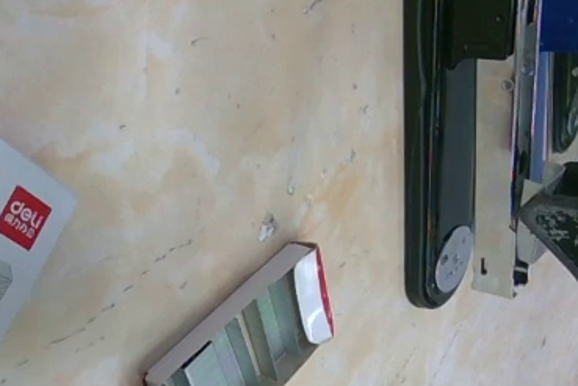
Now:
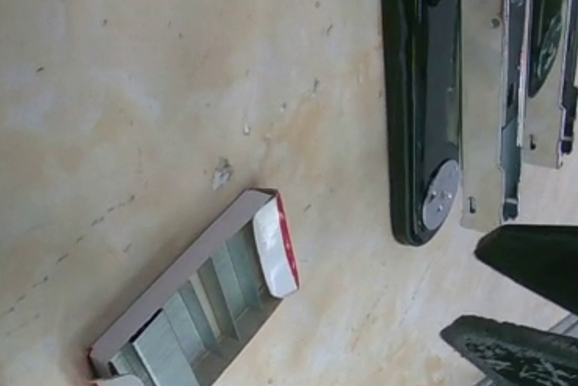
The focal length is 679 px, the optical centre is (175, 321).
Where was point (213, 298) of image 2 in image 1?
[256, 339]
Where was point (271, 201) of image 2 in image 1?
[311, 254]
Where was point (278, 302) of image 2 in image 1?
[313, 348]
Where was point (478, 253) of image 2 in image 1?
moved
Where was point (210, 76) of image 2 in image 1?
[261, 141]
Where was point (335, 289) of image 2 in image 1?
[367, 345]
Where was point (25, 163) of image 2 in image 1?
[105, 203]
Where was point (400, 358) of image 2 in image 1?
out of view
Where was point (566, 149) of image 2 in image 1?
out of view
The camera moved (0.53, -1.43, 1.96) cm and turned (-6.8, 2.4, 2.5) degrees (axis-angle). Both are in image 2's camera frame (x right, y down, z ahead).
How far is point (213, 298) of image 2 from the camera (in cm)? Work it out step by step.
In image 1: (256, 339)
Lens distortion: small
With the camera's turn undone = (256, 339) rotated by (6.8, -2.4, -2.5) degrees = (226, 255)
Disparity in y = 255 - 298 = -43 px
Pixels from centre = 255 - 321 = -66 px
Depth = (focal length * move down - pixels from centre * move ahead) / disparity = (679 * (-1.43) - (-66) * 1.96) / (-43) = (-970.97 - (-129.36)) / (-43) = -841.61 / (-43) = 19.6 cm
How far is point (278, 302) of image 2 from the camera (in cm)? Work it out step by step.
In image 1: (313, 348)
Lens distortion: small
With the camera's turn undone = (313, 348) rotated by (6.8, -2.4, -2.5) degrees = (283, 262)
Disparity in y = 262 - 302 = -40 px
Pixels from centre = 262 - 321 = -59 px
Depth = (focal length * move down - pixels from centre * move ahead) / disparity = (679 * (-1.43) - (-59) * 1.96) / (-40) = (-970.97 - (-115.64)) / (-40) = -855.33 / (-40) = 21.4 cm
